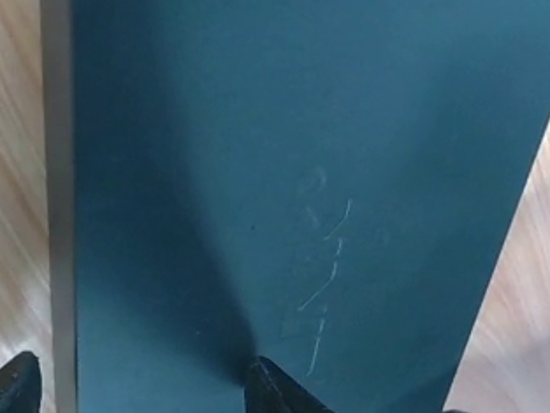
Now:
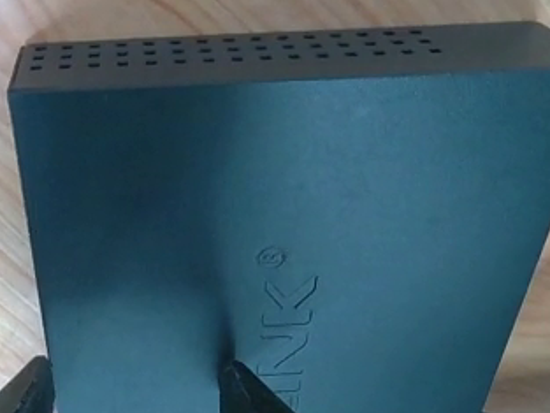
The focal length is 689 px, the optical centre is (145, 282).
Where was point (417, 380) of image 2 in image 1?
[395, 327]
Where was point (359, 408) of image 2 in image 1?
[341, 354]
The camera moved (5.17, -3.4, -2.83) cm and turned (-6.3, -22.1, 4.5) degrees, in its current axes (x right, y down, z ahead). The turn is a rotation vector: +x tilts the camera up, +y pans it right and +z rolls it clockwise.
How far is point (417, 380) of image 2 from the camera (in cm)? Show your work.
Same point in image 1: (395, 327)
Lens distortion: small
With the camera's turn undone = (395, 327) rotated by (6.3, 22.1, -4.5) degrees = (767, 215)
Disparity in x = 767 - 417 = 350 px
Pixels from centre = 767 - 145 = 622 px
Depth = (focal length * move right - pixels from centre * move ahead) / disparity = (689 * 5.17 - 622 * (-2.83)) / 350 = (3562.13 - (-1760.26)) / 350 = 5322.39 / 350 = 15.2 cm
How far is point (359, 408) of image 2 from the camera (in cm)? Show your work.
Same point in image 1: (341, 354)
Lens distortion: small
With the camera's turn undone = (341, 354) rotated by (6.3, 22.1, -4.5) degrees = (684, 253)
Disparity in x = 684 - 359 = 325 px
Pixels from centre = 684 - 145 = 539 px
Depth = (focal length * move right - pixels from centre * move ahead) / disparity = (689 * 5.17 - 539 * (-2.83)) / 325 = (3562.13 - (-1525.37)) / 325 = 5087.5 / 325 = 15.7 cm
